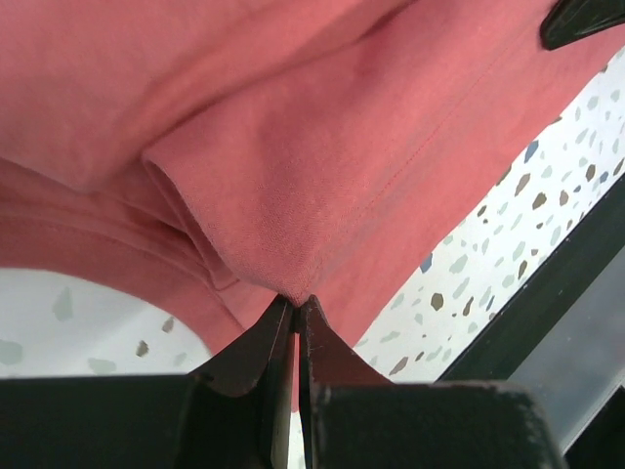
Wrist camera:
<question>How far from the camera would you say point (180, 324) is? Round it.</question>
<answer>7 inches.</answer>
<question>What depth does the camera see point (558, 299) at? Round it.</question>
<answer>16 inches.</answer>
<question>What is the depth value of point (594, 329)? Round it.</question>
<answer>20 inches.</answer>
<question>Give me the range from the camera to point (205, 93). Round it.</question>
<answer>5 inches.</answer>
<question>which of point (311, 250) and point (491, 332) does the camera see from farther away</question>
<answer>Point (491, 332).</answer>
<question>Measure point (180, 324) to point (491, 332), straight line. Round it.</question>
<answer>12 inches.</answer>
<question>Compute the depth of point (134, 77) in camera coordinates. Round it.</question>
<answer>5 inches.</answer>
